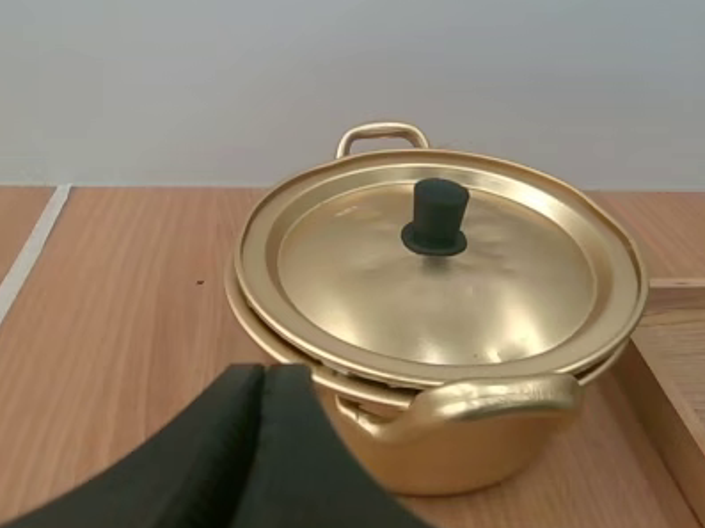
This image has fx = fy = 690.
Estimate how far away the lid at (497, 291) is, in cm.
28.8
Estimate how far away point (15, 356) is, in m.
0.331
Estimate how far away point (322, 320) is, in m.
0.253
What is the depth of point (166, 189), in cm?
48.4
